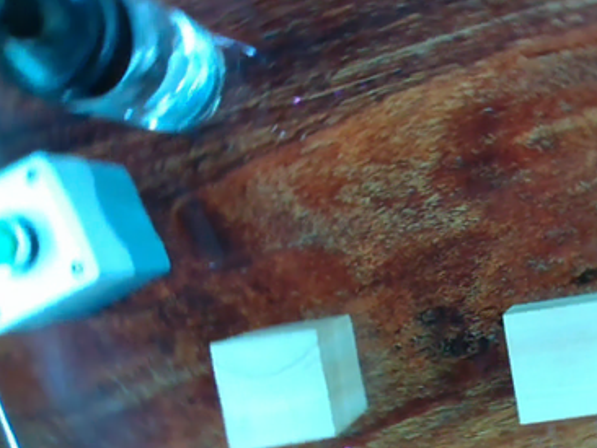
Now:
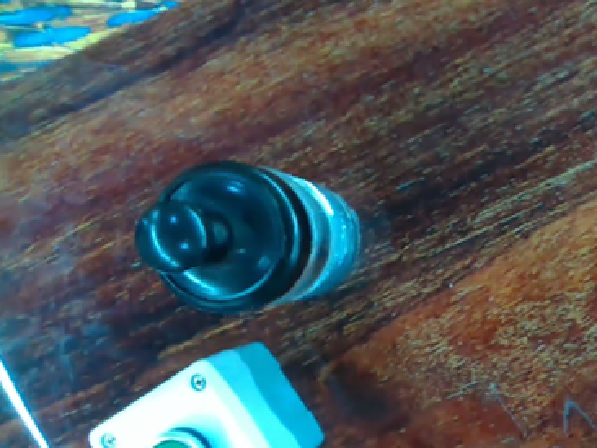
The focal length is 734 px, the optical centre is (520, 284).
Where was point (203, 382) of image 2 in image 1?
[36, 175]
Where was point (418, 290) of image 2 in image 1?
[271, 138]
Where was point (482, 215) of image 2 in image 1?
[340, 73]
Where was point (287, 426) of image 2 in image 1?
[122, 238]
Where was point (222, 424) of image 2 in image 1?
[49, 218]
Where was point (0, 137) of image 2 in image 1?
out of view
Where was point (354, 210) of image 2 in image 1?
[220, 50]
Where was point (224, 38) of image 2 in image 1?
out of view
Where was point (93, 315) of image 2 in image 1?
out of view
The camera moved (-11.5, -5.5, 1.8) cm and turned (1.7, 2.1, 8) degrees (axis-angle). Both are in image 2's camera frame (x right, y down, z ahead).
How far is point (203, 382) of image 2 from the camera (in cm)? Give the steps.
Match in image 1: (36, 175)
Lens distortion: small
Without the rotation = (36, 175) rotated by (-1.7, -2.1, -8) degrees = (-11, 266)
Shift in x = -11 - 203 = -214 px
Pixels from centre = -11 - 520 = -531 px
Depth = (focal length × move right - pixels from centre × move ahead) / shift = (734 × (-11.5) - (-531) × 1.8) / (-214) = (-8441 - (-955.8)) / (-214) = -7485.2 / (-214) = 35.0 cm
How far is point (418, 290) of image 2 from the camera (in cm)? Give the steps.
Match in image 1: (271, 138)
Lens distortion: small
Without the rotation = (271, 138) rotated by (-1.7, -2.1, -8) degrees = (225, 197)
Shift in x = 225 - 418 = -193 px
Pixels from centre = 225 - 520 = -295 px
Depth = (focal length × move right - pixels from centre × move ahead) / shift = (734 × (-11.5) - (-295) × 1.8) / (-193) = (-8441 - (-531)) / (-193) = -7910 / (-193) = 41.0 cm
